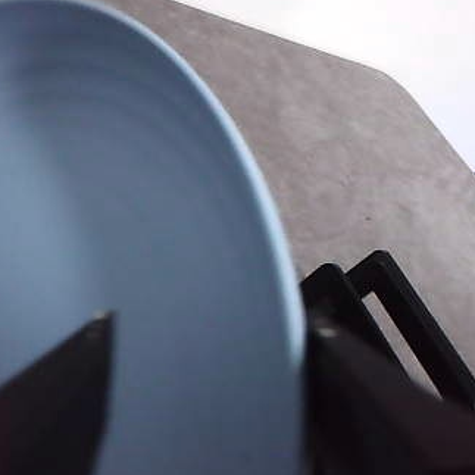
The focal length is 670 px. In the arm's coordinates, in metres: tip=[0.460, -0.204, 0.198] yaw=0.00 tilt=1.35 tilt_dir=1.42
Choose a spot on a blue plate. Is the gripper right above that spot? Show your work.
Blue plate: pixel (24, 288)
Going straight down, the gripper lands: below the picture
Error right in the picture ≈ -0.024 m
Error up in the picture ≈ 0.056 m
Picture right, in the arm's axes = (cos(yaw), sin(yaw)) = (cos(0.00), sin(0.00)) = (1.000, 0.000)
Picture up, in the arm's axes = (-sin(yaw), cos(yaw)) = (0.000, 1.000)
Move = error right · picture right + error up · picture up = -0.024 · (1.000, 0.000) + 0.056 · (0.000, 1.000) = (-0.024, 0.056) m
Goal = tip + move = (0.460, -0.204) + (-0.024, 0.056) = (0.436, -0.148) m
Length of the move = √((-0.024)² + 0.056²) = 0.061 m
Lined up (within 0.02 m)? 0.061 ≥ 0.02, so no
